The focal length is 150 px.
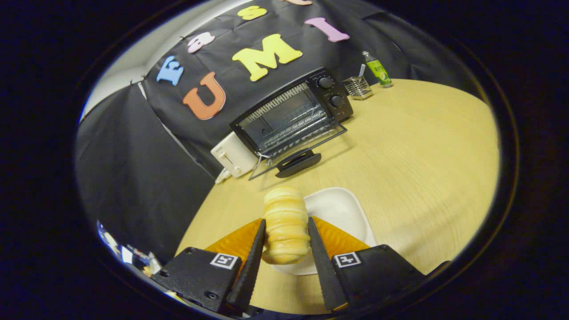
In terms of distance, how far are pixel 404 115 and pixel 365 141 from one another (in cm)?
13.4

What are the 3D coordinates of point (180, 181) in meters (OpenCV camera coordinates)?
(-0.675, 0.110, 0.733)

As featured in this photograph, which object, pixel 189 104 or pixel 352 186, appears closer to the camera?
pixel 352 186

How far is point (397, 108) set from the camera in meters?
0.259

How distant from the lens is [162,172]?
2.084 feet

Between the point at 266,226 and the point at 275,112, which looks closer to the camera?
the point at 266,226

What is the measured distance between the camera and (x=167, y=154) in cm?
71.7

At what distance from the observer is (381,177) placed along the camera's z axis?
0.167 metres

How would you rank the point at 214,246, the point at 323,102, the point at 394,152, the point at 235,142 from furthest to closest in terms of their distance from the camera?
1. the point at 235,142
2. the point at 323,102
3. the point at 394,152
4. the point at 214,246

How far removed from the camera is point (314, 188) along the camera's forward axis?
233 mm

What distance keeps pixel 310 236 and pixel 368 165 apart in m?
0.155

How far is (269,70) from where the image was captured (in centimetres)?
59.1

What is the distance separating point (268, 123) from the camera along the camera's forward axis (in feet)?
1.831

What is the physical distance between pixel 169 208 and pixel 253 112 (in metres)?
0.755

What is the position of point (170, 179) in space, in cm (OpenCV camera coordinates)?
(-71.4, 9.4, 66.9)

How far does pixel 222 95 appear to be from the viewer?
66.3 cm

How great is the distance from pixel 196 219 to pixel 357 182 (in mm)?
537

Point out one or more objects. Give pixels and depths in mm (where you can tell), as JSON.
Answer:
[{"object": "ridged bread roll", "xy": [285, 225], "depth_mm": 117}, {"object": "small square marker", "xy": [223, 261], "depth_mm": 58}, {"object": "blocky mount", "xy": [202, 275]}]
